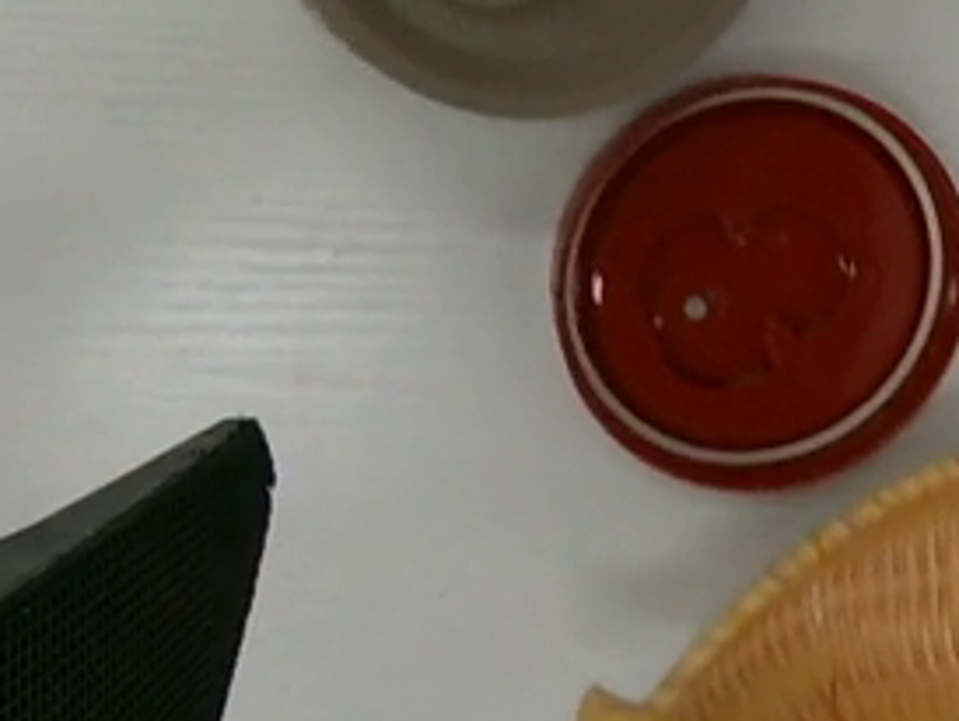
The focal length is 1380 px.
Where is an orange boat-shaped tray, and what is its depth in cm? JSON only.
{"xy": [876, 656], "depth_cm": 41.6}
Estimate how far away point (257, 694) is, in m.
0.392
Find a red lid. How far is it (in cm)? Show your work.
Position in the image: (768, 246)
Edge pixels: (761, 78), (761, 488)
Span in the image = 488 - 78 = 410 px
Real span: about 11.7 cm
Distance from the camera = focal length * real span / span in the image = 1380 * 11.7 / 410 = 39.4 cm
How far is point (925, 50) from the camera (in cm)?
38.1
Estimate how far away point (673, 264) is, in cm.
37.6
